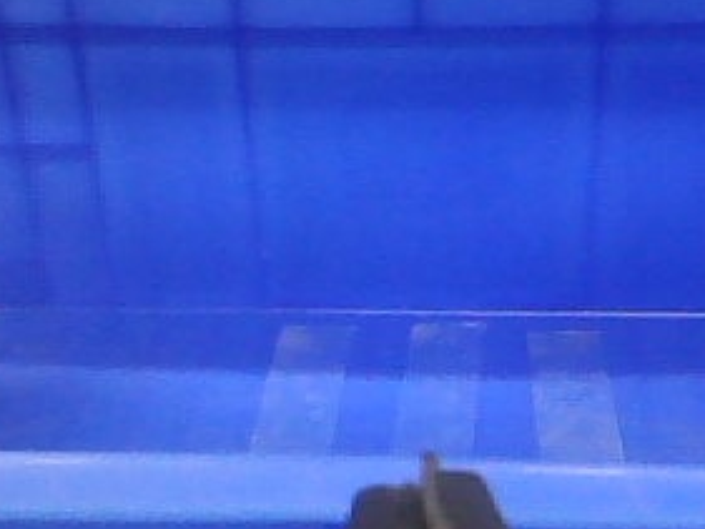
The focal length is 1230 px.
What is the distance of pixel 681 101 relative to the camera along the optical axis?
470 millimetres

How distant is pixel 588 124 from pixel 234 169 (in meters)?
0.142

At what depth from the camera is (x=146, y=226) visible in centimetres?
51.7

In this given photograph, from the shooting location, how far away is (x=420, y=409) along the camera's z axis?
0.474 meters

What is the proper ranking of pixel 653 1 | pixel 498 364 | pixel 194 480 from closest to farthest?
1. pixel 194 480
2. pixel 653 1
3. pixel 498 364

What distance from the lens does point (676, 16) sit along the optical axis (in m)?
0.454

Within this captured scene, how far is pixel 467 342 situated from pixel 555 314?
0.041 m

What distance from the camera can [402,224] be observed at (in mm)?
505

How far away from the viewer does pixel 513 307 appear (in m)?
0.521

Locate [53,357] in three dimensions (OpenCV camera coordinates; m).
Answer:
(-0.122, 0.038, 0.512)

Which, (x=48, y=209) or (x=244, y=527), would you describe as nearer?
(x=244, y=527)

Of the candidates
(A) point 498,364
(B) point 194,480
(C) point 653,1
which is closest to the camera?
(B) point 194,480

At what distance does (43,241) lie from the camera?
52.6cm

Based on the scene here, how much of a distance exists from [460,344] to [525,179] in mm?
74

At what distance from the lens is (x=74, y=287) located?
0.535m

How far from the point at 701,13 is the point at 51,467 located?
33.7cm

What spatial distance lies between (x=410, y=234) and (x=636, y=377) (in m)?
0.107

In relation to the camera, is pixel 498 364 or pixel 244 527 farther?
pixel 498 364

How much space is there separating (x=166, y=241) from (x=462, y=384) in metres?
0.138

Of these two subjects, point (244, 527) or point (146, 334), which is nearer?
point (244, 527)

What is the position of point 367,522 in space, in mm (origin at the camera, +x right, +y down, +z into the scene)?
(1, 21, 103)

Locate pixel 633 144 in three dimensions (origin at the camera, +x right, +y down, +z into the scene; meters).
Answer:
(0.110, -0.047, 0.480)

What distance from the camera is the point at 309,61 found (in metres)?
0.474
